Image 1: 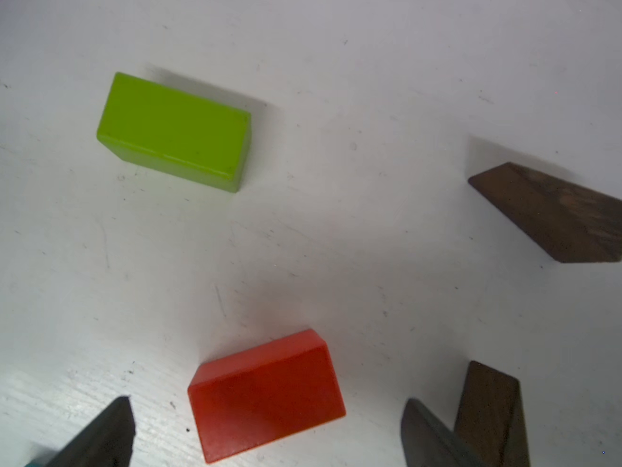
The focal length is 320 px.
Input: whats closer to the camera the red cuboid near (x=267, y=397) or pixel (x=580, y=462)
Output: red cuboid near (x=267, y=397)
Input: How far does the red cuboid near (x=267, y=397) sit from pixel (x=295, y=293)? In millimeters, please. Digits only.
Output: 50
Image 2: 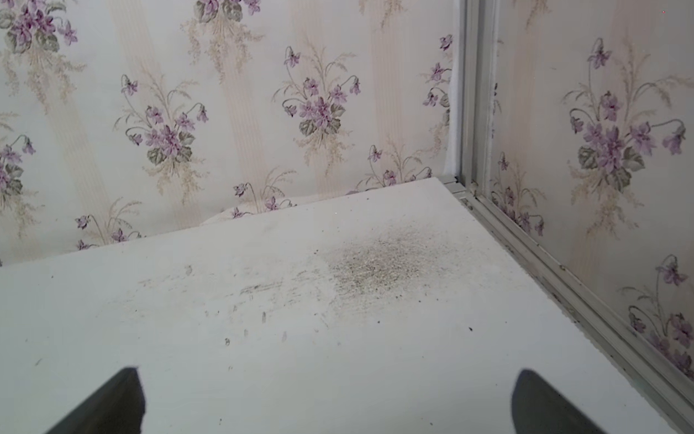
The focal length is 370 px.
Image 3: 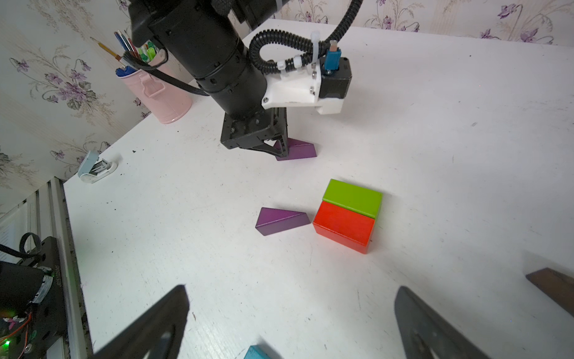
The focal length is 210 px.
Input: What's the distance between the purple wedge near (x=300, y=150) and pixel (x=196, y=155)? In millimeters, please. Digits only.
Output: 212
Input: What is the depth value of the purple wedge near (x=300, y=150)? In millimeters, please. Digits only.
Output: 315
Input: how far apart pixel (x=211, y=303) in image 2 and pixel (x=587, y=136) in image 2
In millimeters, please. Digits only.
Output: 413
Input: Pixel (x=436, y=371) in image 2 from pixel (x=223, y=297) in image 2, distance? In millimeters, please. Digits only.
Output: 227
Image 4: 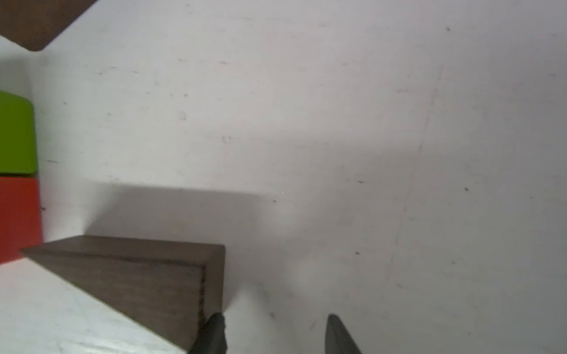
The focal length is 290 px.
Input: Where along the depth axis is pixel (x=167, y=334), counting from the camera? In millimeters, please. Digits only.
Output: 85
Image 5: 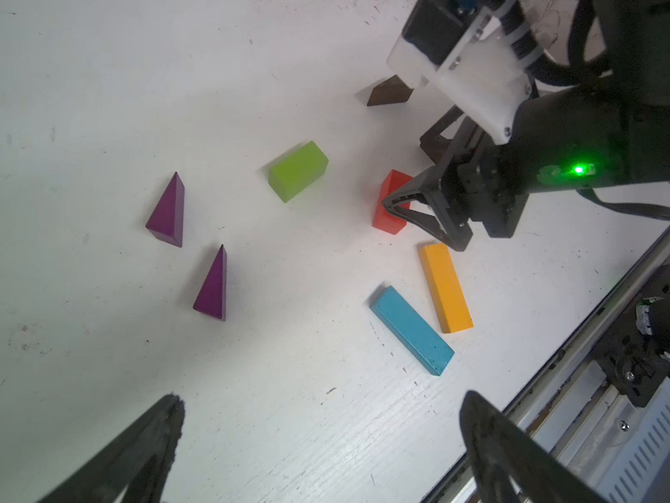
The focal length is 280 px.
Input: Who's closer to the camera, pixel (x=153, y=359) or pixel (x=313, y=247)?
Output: pixel (x=153, y=359)
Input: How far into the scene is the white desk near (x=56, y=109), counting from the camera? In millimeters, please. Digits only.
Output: 285
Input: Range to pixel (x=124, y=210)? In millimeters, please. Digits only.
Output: 271
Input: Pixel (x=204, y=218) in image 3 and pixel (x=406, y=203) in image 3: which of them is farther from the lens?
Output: pixel (x=204, y=218) in image 3
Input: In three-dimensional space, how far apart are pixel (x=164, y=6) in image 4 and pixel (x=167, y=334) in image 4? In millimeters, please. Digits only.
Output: 117
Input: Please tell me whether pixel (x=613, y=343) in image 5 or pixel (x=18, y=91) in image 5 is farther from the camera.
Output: pixel (x=613, y=343) in image 5
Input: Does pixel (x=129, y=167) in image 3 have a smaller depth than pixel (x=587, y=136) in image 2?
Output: no
